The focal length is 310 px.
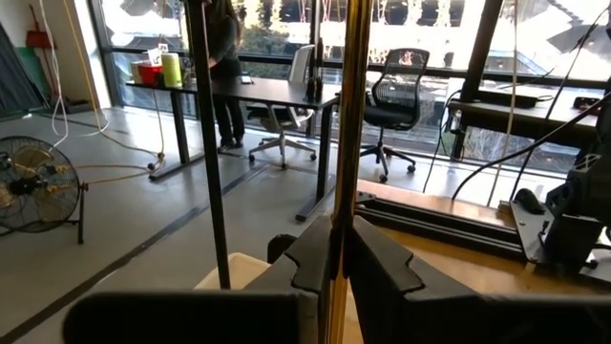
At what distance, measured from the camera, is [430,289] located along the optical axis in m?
0.059

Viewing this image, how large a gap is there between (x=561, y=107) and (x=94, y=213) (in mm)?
2501

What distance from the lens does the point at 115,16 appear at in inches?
154.73

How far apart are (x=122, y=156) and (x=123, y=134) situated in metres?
0.687

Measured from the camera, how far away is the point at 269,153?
3.178m

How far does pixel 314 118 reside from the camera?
3390 millimetres

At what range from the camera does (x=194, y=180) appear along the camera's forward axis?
2612 millimetres

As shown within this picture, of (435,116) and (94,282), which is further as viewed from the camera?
(435,116)

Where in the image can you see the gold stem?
[349, 124]

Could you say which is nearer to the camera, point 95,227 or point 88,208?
point 95,227

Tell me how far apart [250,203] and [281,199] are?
9.09 inches

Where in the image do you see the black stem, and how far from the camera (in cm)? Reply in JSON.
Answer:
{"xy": [211, 143], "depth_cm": 14.1}

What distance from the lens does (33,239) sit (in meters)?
1.789

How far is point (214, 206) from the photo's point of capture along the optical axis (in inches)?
6.07

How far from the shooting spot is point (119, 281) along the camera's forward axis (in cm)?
152.7

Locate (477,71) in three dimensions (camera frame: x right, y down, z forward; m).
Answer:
(0.516, -0.316, 0.934)

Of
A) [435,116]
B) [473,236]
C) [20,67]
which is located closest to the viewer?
[473,236]

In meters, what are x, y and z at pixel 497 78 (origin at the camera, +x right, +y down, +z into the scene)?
(1.678, -0.850, 2.711)

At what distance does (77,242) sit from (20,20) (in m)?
3.500
